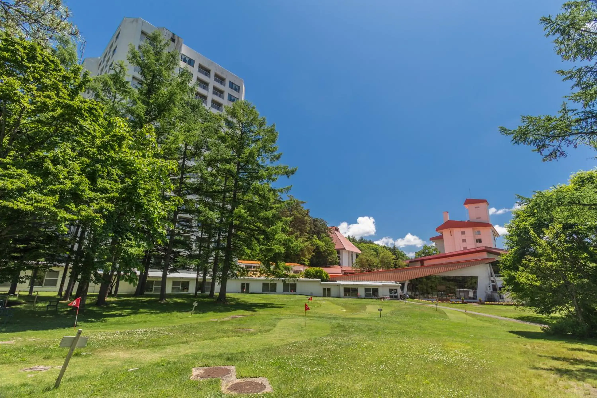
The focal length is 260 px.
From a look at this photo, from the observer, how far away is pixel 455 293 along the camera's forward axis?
4128cm

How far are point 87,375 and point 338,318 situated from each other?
14307mm

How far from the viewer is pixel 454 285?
41.8m

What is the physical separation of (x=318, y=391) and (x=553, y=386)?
597cm

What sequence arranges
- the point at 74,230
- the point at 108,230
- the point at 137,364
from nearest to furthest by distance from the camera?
the point at 137,364 < the point at 108,230 < the point at 74,230

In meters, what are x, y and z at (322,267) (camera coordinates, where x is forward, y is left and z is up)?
(58.03, -5.24, -15.11)

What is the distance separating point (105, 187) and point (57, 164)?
1.97 m

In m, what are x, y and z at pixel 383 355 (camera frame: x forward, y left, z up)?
(8.48, -2.73, -5.04)

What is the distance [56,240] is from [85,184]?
6.16 m

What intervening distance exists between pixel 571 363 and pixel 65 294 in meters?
29.5

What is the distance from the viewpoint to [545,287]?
14570 mm

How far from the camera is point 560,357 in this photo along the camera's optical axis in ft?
31.2

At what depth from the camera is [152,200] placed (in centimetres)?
1405

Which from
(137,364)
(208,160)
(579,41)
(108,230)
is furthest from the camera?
(208,160)

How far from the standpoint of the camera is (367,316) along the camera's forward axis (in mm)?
19047

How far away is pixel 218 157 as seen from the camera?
23234 millimetres

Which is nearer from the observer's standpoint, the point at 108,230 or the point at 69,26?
the point at 69,26

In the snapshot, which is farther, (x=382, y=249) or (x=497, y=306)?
(x=382, y=249)

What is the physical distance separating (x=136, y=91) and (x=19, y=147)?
10350mm

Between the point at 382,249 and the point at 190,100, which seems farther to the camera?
the point at 382,249

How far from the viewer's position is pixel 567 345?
38.4 feet

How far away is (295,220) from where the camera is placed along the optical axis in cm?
5841

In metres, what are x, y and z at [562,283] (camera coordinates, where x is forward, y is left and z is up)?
(14.19, -14.24, -4.57)
